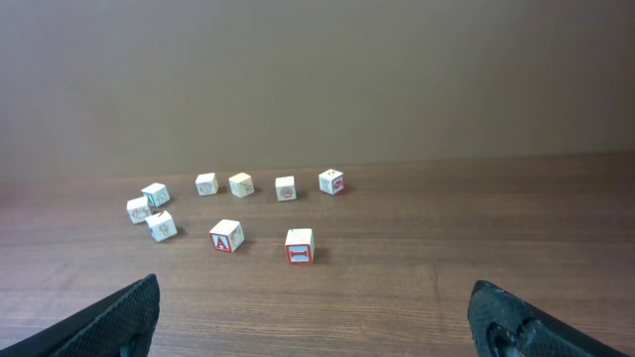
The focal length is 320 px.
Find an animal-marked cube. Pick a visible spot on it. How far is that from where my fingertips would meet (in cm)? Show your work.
Where the fingertips would meet: at (313, 296), depth ≈ 9.5 cm
Animal-marked cube: at (225, 233), depth ≈ 40.7 cm
Ahead = object depth - fingertip depth = 40.7 - 9.5 = 31.2 cm
Right of the fingertips ≈ -11.2 cm
Down from the fingertips ≈ 3.5 cm
Straight-line distance = sqrt(ahead^2 + right^2 + down^2) = sqrt(31.2^2 + (-11.2)^2 + 3.5^2) = 33.3 cm
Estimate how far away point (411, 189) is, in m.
0.510
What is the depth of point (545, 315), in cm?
7.0
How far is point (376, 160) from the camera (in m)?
0.614
